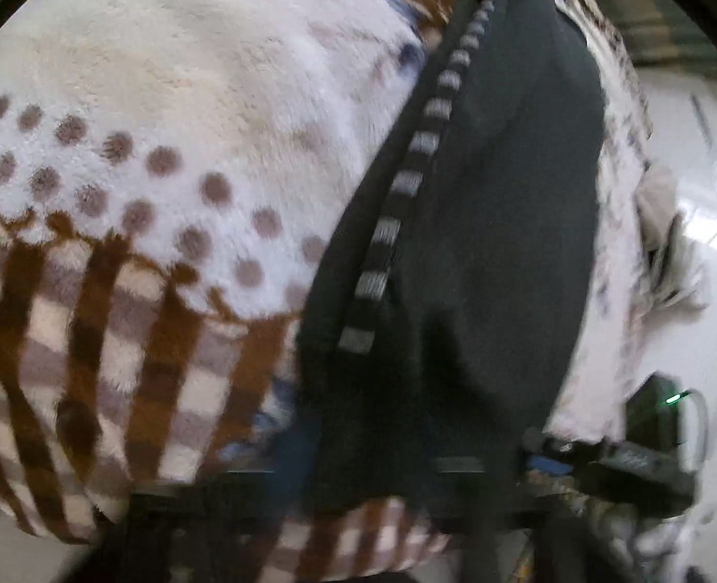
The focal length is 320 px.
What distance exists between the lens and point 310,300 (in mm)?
117

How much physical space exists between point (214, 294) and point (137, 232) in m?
0.03

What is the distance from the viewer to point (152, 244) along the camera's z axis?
0.08m

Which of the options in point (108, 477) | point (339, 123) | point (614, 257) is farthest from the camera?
point (614, 257)

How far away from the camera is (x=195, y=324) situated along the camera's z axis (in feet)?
0.30

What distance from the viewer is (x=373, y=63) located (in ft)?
0.39

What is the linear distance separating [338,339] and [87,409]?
0.323 ft

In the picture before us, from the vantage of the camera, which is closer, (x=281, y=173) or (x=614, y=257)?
(x=281, y=173)

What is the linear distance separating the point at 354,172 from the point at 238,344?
3.11 inches

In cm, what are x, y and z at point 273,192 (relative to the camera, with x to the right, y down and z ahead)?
(-2.9, -3.5, 10.4)

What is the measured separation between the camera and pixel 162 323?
0.284 feet

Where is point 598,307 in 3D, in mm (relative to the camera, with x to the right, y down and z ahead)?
(269, 11, 278)

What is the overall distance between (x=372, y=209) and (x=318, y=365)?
6.6 centimetres

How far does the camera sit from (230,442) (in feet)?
0.33

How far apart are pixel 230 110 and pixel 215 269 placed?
0.06m

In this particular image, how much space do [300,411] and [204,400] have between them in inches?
1.52

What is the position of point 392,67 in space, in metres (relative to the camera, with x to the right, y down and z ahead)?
(0.017, -0.110, 0.125)

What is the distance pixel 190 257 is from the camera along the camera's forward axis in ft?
0.30

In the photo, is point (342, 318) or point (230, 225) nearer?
point (230, 225)

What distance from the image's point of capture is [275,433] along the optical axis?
0.365ft

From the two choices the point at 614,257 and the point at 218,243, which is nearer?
the point at 218,243

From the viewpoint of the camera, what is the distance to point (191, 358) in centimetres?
9.3

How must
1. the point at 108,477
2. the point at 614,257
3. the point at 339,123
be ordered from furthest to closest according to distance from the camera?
the point at 614,257
the point at 339,123
the point at 108,477
